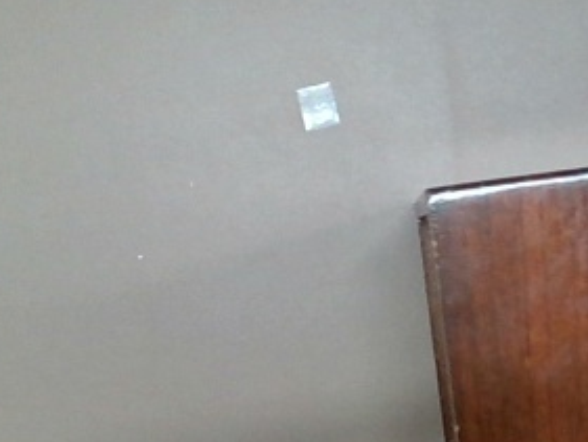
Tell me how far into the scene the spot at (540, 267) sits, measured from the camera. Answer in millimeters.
Relative to the camera, the spot at (540, 267) sits at a depth of 364 mm.
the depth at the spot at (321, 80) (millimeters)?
From where the picture was taken, the spot at (321, 80) is about 584 mm away.
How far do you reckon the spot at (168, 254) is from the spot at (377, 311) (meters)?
The spot at (377, 311) lies at a distance from the spot at (168, 254) of about 0.155 m.
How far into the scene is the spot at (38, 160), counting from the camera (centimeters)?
In camera coordinates, the spot at (38, 160) has a depth of 60.5 cm.
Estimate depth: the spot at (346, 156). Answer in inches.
The distance from the camera to the spot at (346, 156) is 22.9 in.
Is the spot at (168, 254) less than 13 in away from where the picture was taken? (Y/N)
N
